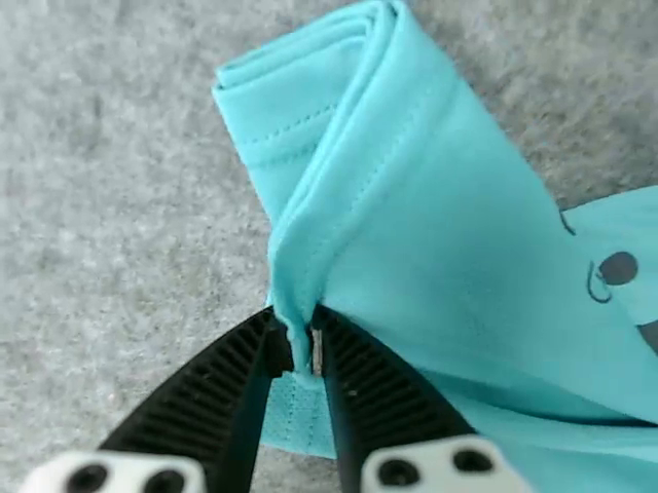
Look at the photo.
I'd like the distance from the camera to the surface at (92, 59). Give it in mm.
106
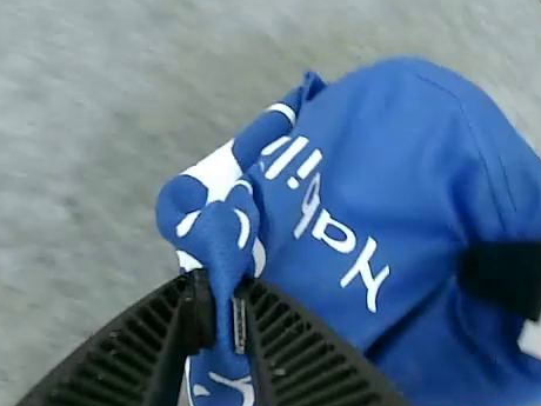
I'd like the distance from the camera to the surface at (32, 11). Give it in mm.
309
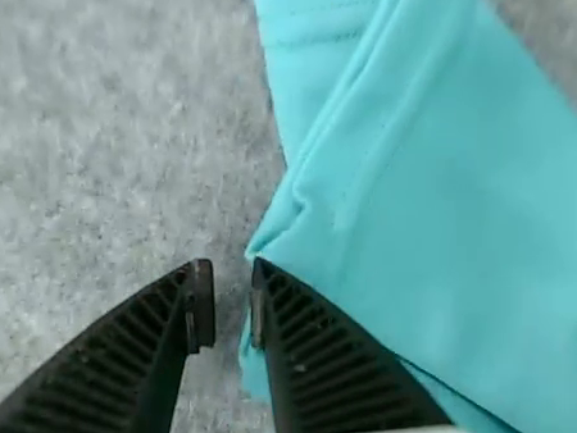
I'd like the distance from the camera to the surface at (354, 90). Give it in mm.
135
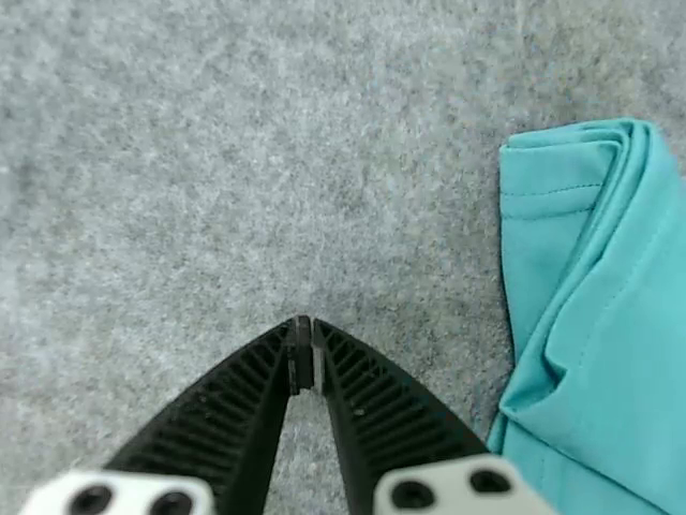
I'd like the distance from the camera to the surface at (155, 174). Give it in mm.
136
